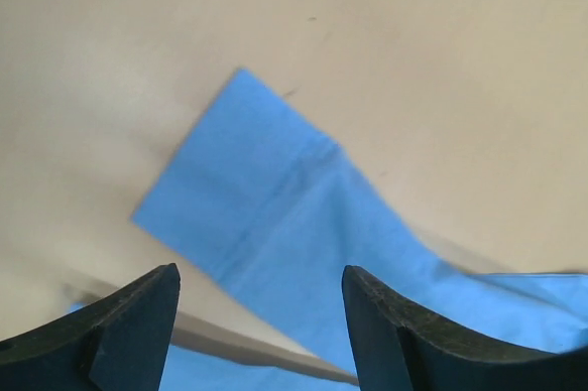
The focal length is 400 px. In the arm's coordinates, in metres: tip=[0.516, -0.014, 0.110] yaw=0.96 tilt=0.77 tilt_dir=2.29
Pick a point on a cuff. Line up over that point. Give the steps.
Cuff: at (243, 194)
Where the gripper would land: (233, 238)
Gap right in the image ≈ 0.007 m
Gap up in the image ≈ 0.025 m
Image right, in the arm's axes = (cos(yaw), sin(yaw)) = (cos(0.96), sin(0.96)) = (0.574, 0.819)
Image up, in the arm's axes = (-sin(yaw), cos(yaw)) = (-0.819, 0.574)
Move = gap right · image right + gap up · image up = 0.007 · (0.574, 0.819) + 0.025 · (-0.819, 0.574) = (-0.016, 0.020) m
Target = tip + move = (0.516, -0.014) + (-0.016, 0.020) = (0.500, 0.006) m
Distance to move = √((-0.016)² + 0.020²) = 0.026 m
Lined up before the move (within 0.02 m)? 0.026 ≥ 0.02, so no
